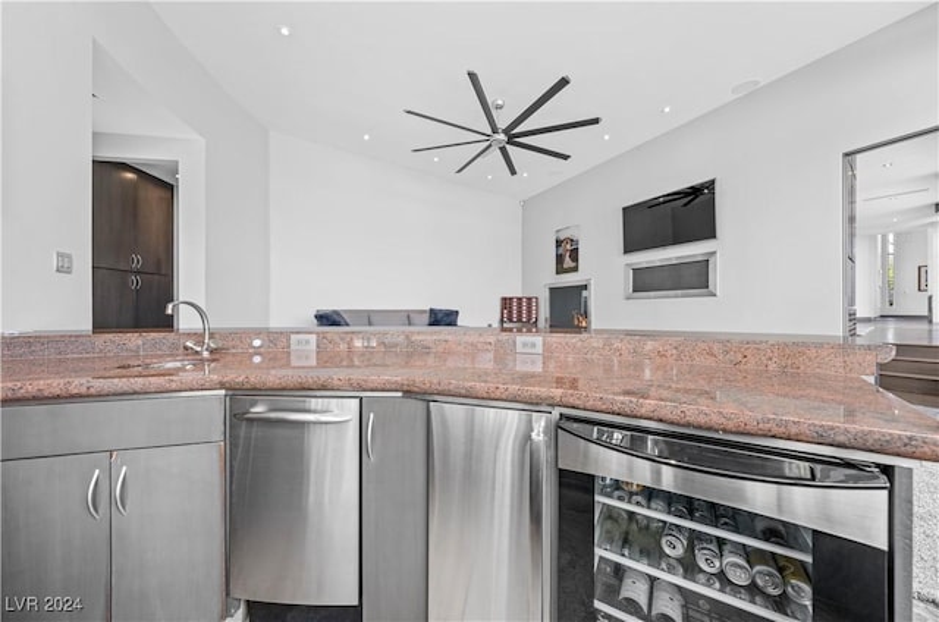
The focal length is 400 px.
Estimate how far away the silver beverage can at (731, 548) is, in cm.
80.1
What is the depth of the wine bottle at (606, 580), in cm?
90.6
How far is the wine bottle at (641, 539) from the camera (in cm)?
90.1
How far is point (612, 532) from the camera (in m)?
0.922
